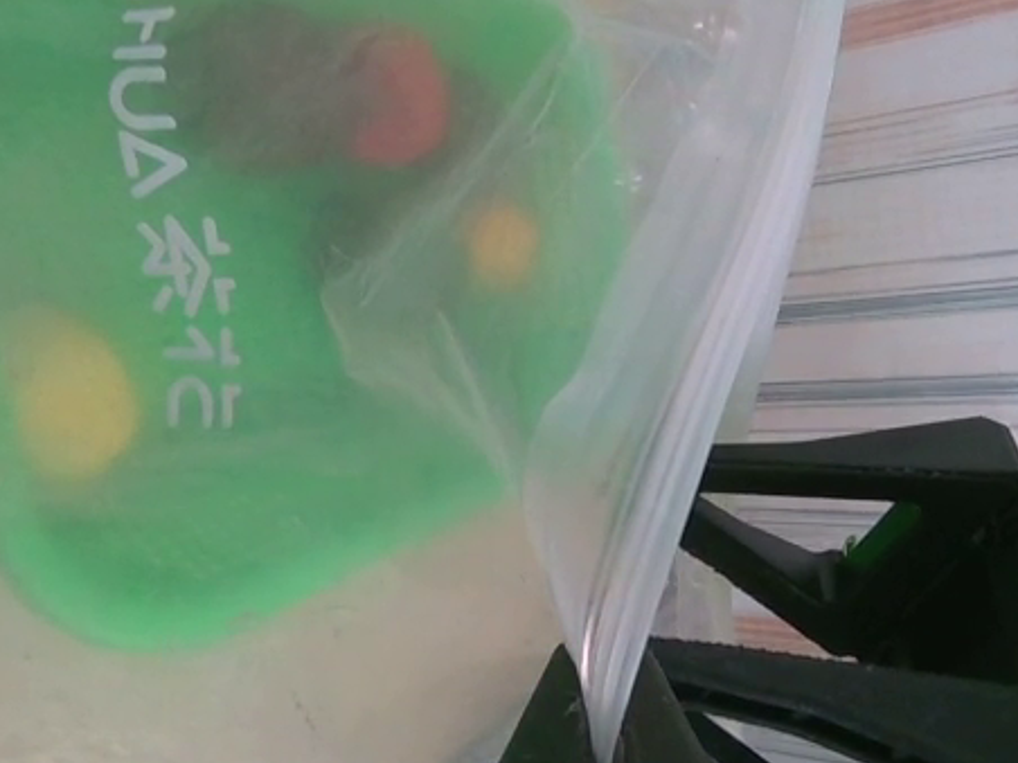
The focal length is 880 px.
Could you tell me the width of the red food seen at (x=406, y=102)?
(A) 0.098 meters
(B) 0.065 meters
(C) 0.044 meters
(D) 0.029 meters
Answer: D
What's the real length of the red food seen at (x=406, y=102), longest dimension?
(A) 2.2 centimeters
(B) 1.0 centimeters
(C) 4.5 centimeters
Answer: C
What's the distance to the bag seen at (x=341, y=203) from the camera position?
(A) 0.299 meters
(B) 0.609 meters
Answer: A
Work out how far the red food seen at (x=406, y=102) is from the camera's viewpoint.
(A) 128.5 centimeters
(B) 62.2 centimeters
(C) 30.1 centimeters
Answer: C
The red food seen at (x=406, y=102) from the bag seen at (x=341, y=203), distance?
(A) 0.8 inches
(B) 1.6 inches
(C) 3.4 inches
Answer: B
